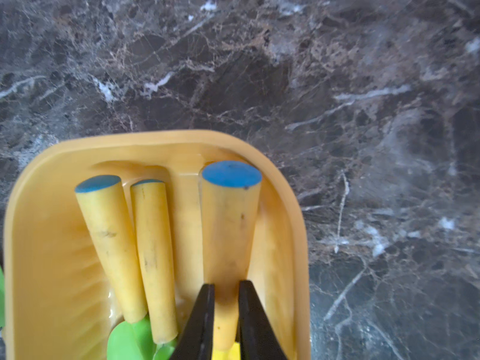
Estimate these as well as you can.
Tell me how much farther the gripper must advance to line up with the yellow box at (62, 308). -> around 0.023 m
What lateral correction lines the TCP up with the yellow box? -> 0.110 m to the left
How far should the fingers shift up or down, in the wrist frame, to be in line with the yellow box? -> 0.045 m down
